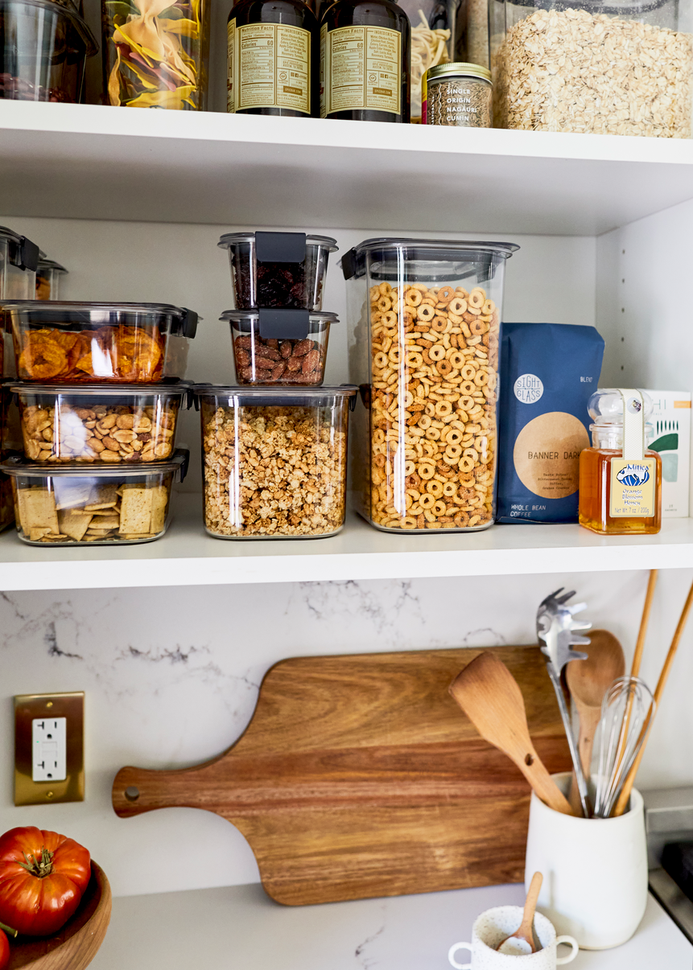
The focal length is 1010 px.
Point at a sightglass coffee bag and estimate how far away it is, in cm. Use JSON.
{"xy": [543, 418], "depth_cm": 83.6}
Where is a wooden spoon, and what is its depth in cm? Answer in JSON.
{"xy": [593, 692], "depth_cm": 100.4}
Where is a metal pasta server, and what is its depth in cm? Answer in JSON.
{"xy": [556, 659], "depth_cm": 96.2}
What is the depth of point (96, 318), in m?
0.73
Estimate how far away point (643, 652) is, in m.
1.03
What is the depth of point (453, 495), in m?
0.79
